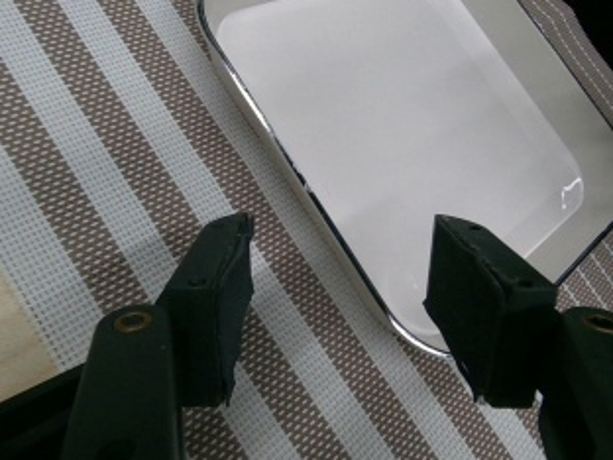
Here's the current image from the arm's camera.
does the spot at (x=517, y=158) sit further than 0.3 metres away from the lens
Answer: no
